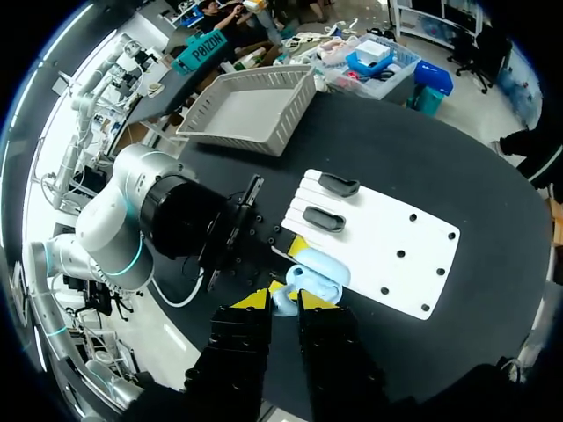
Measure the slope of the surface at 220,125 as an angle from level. 0°.
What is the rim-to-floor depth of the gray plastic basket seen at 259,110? 8.0 cm.
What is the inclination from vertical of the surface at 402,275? 89°.
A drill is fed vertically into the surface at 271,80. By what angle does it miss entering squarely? 84°.
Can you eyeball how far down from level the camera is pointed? 63°.
